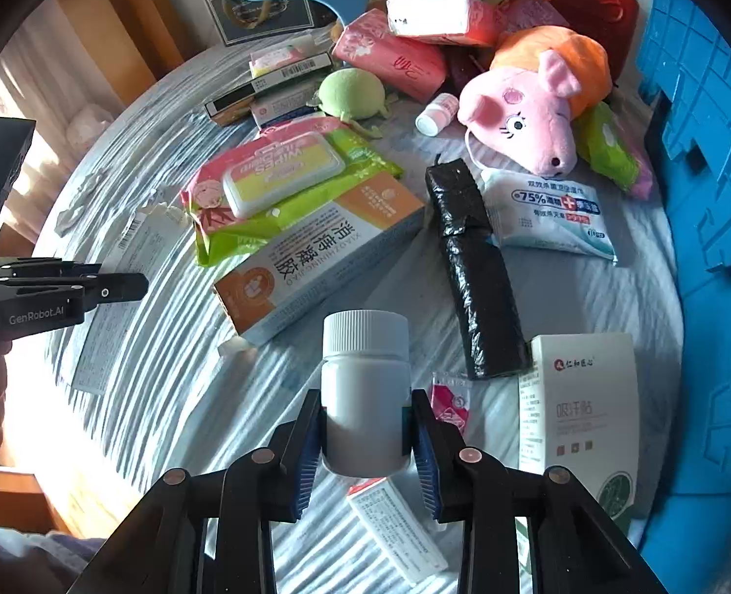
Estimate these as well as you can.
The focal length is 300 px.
Let me know whether the point at (308, 520) is farther from the camera than 50 mm. True or false?
=> true
I need the depth offset of the point at (302, 139) relative to the point at (303, 454), please. Give it in mm.
=> 123
For my depth test, please say which of the point at (582, 420) and the point at (577, 290) is the farther object.
=> point at (577, 290)
What's the depth of the point at (562, 390) in this frame? Give it in mm.
=> 131
In this picture, how far from the camera is the point at (276, 290)? Give it in mm.
=> 146
